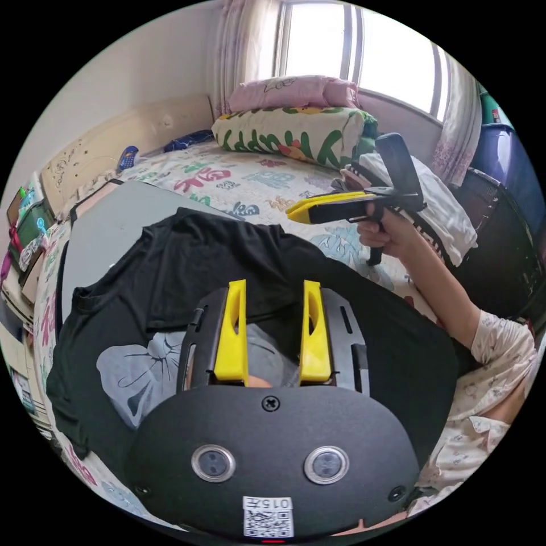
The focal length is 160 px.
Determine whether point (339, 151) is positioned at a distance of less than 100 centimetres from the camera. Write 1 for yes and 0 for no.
1
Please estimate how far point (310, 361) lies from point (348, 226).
463 millimetres.
